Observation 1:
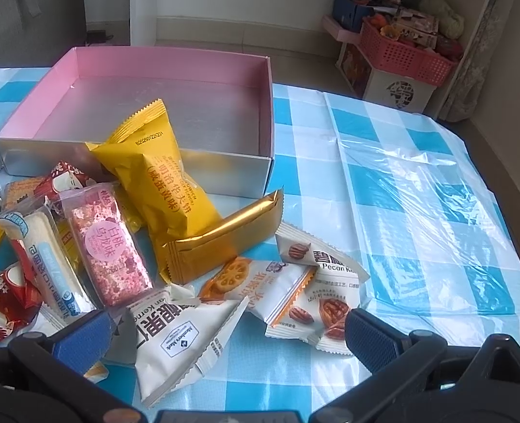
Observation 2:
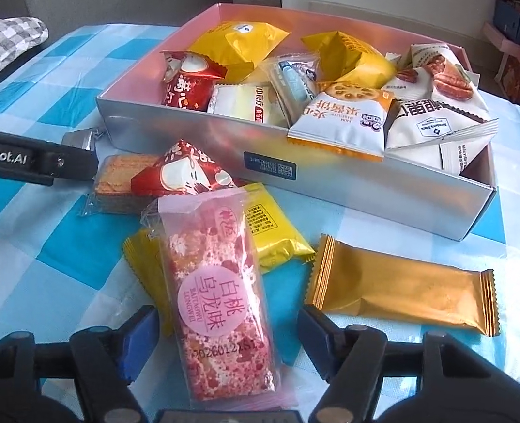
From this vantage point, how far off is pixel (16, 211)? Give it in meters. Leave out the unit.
0.215

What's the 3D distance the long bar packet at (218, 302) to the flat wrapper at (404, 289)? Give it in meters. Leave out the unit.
0.095

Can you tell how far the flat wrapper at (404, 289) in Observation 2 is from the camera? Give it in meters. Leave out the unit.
0.168

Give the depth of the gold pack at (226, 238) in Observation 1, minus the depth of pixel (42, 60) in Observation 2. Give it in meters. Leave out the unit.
-0.112

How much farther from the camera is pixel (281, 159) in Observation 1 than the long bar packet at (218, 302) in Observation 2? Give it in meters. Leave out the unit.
0.226

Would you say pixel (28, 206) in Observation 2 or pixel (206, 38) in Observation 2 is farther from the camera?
pixel (206, 38) in Observation 2

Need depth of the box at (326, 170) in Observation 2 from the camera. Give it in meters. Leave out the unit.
0.197

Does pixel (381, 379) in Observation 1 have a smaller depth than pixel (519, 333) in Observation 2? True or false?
true

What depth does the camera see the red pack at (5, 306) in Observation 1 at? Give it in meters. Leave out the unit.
0.190

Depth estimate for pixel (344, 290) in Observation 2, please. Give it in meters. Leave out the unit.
0.171

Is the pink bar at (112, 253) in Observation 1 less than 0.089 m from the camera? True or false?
false

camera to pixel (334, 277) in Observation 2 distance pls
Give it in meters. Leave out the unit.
0.176

